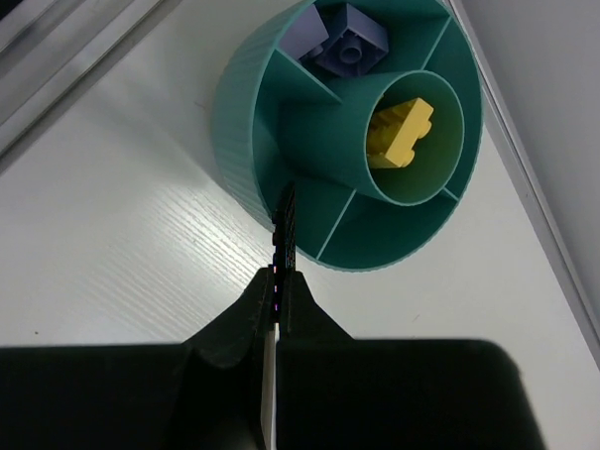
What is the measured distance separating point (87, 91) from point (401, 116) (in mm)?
172

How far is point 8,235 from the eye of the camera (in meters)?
0.216

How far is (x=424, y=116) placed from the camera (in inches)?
7.00

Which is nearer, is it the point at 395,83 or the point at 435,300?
the point at 395,83

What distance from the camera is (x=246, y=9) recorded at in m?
0.244

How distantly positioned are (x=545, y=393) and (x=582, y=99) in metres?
0.441

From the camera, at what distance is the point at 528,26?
0.323 m

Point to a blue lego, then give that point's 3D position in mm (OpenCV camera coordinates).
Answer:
[347,45], at (27, -103, 222)

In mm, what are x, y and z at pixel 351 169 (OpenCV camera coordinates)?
(24, -26, 182)

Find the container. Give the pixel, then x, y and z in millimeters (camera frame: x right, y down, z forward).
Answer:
[244, 139], at (-25, -38, 173)

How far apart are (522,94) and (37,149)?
1.335ft

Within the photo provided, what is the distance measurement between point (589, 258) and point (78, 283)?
59.0cm

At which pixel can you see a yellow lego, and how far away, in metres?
(400, 136), 0.177 metres

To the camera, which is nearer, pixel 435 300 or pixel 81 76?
pixel 81 76

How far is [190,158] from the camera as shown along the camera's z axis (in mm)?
252

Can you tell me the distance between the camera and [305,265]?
1.030 ft

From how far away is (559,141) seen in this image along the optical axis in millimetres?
393

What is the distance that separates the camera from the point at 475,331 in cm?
44.6

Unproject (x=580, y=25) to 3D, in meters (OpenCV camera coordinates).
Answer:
(0.212, -0.151, 0.293)

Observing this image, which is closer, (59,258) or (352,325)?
(59,258)
